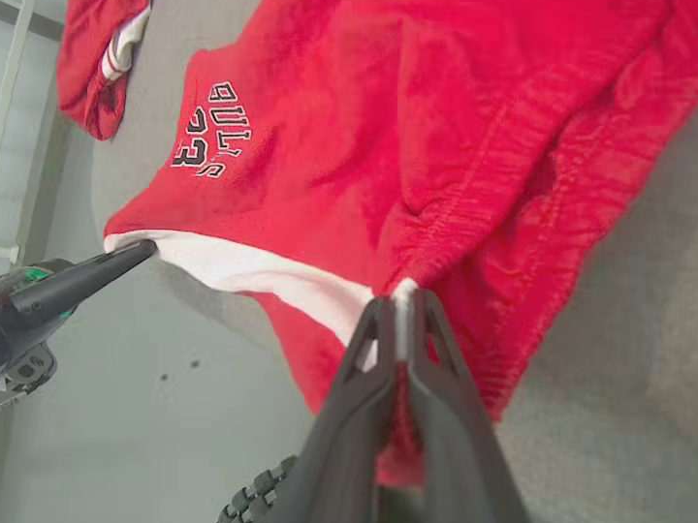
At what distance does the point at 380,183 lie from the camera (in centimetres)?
17.7

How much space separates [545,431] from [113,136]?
1.350ft

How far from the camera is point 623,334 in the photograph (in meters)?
0.128

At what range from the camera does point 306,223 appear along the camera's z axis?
20.2 cm

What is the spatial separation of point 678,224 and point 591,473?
7.2 cm

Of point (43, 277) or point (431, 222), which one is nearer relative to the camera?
point (431, 222)

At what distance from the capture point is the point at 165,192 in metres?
0.278

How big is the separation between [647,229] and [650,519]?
0.076m

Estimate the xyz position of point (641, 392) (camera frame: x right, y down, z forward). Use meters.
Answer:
(0.077, 0.035, 0.122)

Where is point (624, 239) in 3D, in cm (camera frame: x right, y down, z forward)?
(8.0, -0.6, 13.1)

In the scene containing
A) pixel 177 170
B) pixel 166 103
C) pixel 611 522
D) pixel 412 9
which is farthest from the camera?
pixel 166 103

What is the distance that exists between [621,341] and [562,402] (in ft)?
0.083

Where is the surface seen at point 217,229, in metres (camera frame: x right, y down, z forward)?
(-0.066, -0.017, 0.249)

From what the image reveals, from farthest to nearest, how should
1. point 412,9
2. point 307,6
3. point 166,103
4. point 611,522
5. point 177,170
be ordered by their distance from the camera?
point 166,103 > point 177,170 > point 307,6 > point 412,9 > point 611,522

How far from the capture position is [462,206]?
13.5 cm

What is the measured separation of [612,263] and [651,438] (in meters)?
0.047

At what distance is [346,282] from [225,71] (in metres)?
0.147

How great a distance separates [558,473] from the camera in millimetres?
133

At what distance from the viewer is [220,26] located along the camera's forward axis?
29.7 cm

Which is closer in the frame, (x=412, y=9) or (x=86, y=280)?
(x=412, y=9)

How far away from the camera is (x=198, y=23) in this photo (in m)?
0.325

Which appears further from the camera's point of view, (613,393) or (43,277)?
(43,277)

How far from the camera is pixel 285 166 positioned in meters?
0.223
